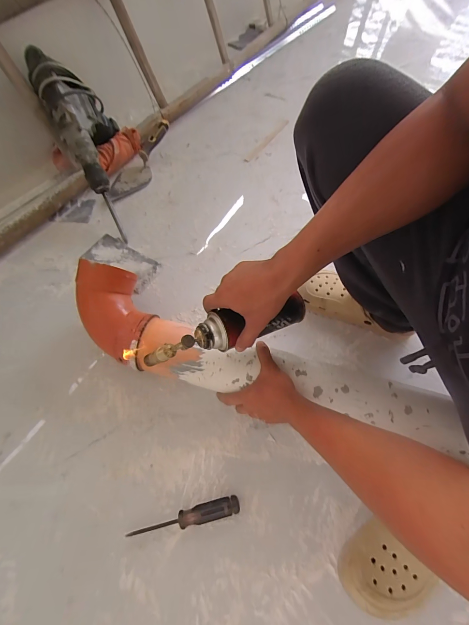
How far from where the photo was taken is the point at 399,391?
1.641 feet

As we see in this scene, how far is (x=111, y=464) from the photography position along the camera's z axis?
1.760 feet

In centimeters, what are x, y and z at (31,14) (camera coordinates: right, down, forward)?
(-50.9, -74.5, 72.8)

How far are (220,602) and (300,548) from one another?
14.7 cm

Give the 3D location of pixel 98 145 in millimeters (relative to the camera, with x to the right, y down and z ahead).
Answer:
(-415, -509, 883)

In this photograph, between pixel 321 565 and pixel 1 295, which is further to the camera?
pixel 1 295

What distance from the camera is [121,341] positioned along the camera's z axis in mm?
546

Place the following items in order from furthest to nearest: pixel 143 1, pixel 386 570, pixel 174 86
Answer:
pixel 174 86 → pixel 143 1 → pixel 386 570

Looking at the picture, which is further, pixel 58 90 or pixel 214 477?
pixel 58 90

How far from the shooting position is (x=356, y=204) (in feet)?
1.085

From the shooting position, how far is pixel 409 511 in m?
0.244

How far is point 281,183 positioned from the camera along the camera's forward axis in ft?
2.923

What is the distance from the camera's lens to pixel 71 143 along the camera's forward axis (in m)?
0.747

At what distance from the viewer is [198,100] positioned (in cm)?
107.5

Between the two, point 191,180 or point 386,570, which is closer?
point 386,570

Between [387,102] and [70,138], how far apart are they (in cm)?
74.5

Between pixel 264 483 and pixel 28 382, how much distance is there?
50.2 centimetres

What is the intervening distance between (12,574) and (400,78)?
2.908ft

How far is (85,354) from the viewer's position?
0.620 meters

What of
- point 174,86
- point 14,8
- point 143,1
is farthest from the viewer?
point 174,86

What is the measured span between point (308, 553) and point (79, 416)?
47.7 cm

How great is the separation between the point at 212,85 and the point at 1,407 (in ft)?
4.041

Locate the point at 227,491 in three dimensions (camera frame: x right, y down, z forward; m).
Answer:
(-0.012, 0.319, 0.511)
